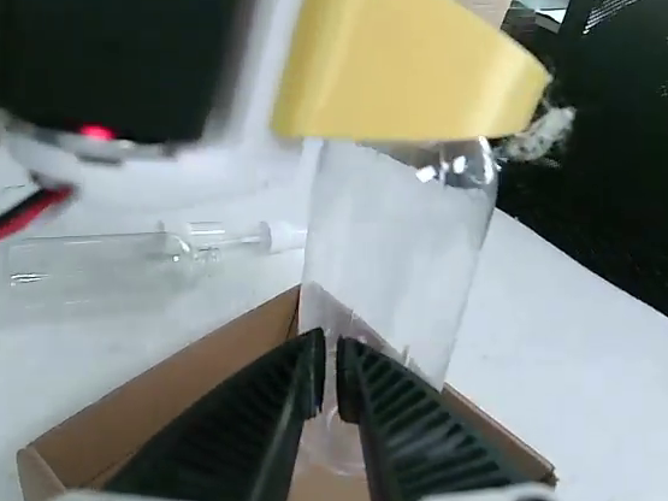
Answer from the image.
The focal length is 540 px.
In this picture, how far from the camera is the cardboard box at (x=149, y=411)?
Answer:
25.5 cm
Out of the spot at (x=630, y=499) and the spot at (x=479, y=435), which one is the farther away?
Answer:
The spot at (x=630, y=499)
How far does the camera sit from the spot at (x=161, y=472)?
Answer:
8.6 cm
Is the spot at (x=379, y=29) located more distant from the camera compared to the spot at (x=249, y=316)?
Answer:
Nope
How far is the spot at (x=308, y=196) from me, looking through this camera?
Answer:
44.3 cm
Work out how far the spot at (x=238, y=270) is from the camera's viewpoint.
Answer:
36.1 cm
what is distance between the cardboard box at (x=149, y=411) and the spot at (x=161, y=472)
Answer:
18.3 cm
